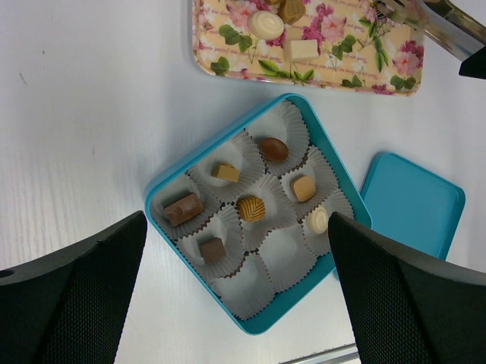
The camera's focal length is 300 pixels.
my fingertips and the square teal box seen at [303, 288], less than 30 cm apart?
yes
